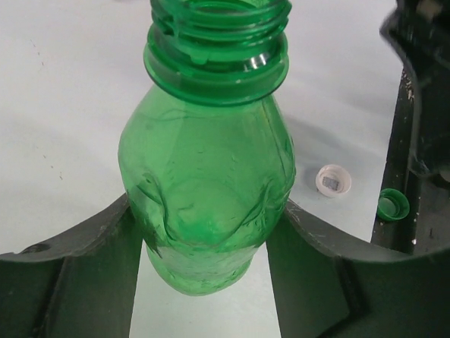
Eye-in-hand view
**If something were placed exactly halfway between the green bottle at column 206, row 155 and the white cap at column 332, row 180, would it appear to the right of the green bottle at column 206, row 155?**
yes

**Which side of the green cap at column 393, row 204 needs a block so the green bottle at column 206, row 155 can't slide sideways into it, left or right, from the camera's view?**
left

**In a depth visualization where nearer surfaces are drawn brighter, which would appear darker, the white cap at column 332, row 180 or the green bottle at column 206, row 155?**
the white cap

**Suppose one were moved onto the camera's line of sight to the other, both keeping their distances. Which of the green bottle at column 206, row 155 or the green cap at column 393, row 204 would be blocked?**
the green cap

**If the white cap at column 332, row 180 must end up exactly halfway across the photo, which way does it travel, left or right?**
left

